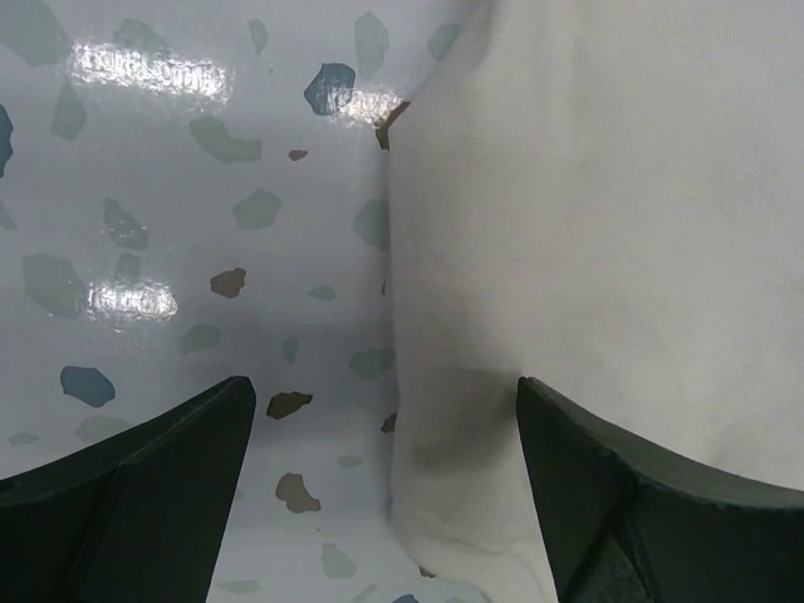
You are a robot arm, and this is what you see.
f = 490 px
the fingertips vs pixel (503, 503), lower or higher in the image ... higher
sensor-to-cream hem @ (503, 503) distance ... 6.8 in
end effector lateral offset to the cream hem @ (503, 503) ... 1.6 in to the right
